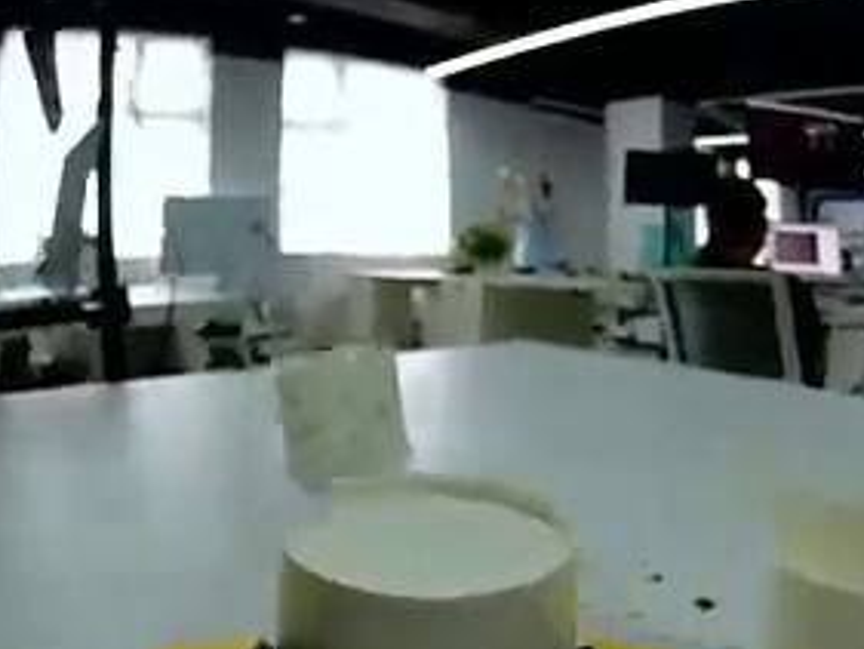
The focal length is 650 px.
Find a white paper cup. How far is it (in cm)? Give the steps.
Location: (342, 429)
Edge pixels: (281, 424), (399, 407)
Span in pixels = √((399 − 281)² + (424 − 407)²) = 119 px
Physical span ≈ 8.8 cm
Distance from the camera = focal length × physical span ÷ span in pixels = 650 × 8.8 ÷ 119 = 48.1 cm
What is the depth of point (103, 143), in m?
0.808
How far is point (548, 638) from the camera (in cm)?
9.5
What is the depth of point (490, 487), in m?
0.437
